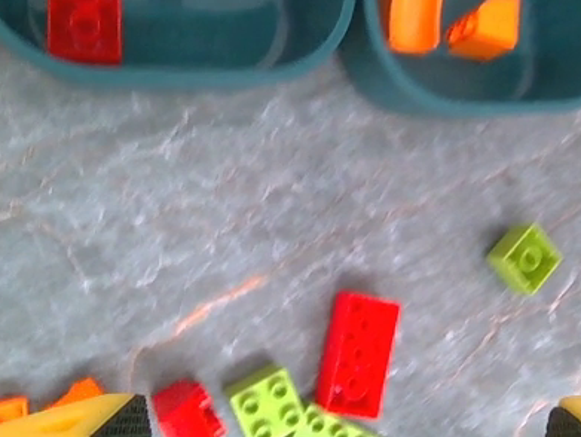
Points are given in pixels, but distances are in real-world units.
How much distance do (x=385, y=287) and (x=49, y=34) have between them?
218 mm

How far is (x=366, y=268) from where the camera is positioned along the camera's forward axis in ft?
1.115

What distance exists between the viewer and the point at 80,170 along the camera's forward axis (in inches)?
11.71

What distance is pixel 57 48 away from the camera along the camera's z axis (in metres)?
0.271

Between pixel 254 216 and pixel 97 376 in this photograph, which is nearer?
pixel 97 376

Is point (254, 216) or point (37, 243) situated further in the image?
point (254, 216)

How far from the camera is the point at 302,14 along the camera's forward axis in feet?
1.046

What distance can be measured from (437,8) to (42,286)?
26.0 centimetres

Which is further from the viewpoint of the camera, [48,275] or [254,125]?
[254,125]

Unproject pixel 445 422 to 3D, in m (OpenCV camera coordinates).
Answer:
(0.094, 0.124, 0.350)

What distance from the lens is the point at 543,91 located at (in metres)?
0.359

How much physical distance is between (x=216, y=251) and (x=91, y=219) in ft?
0.210

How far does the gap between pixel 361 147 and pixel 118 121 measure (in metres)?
0.135

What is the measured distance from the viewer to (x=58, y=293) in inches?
11.49

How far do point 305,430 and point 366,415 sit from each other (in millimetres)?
33

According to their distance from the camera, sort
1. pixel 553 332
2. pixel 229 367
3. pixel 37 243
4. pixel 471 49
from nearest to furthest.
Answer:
pixel 37 243
pixel 229 367
pixel 471 49
pixel 553 332

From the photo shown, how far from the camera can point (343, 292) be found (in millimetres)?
320

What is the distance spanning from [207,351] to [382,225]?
0.401ft

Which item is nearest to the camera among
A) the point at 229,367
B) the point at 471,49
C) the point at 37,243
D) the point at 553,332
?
the point at 37,243

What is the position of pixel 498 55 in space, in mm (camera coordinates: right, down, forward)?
(137, -107, 371)

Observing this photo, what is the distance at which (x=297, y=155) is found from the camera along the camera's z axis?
33.1 cm

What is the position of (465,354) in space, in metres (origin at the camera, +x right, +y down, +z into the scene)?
(0.109, 0.085, 0.357)

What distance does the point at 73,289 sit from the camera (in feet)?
0.964
